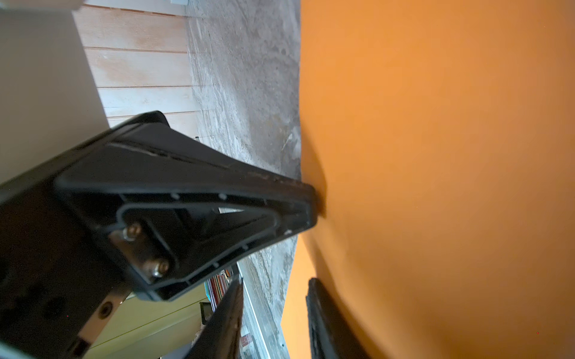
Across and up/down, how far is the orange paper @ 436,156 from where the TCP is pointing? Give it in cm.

right by 3.4; up by 7.2

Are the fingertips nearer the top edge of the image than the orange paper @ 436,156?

no

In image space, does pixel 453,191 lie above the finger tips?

yes

